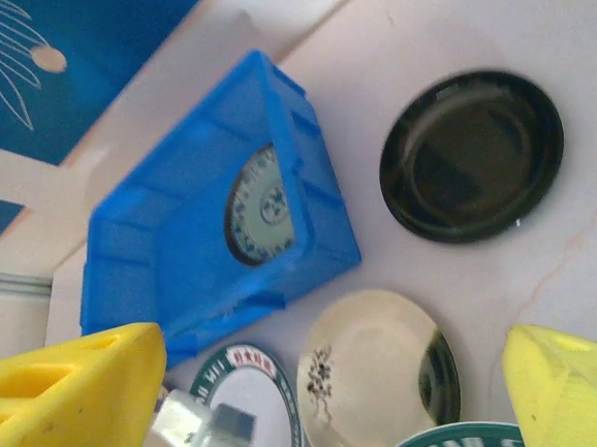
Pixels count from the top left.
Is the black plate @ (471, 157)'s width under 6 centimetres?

no

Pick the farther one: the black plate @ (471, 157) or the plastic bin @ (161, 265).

the plastic bin

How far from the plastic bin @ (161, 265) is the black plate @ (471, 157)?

0.458 metres

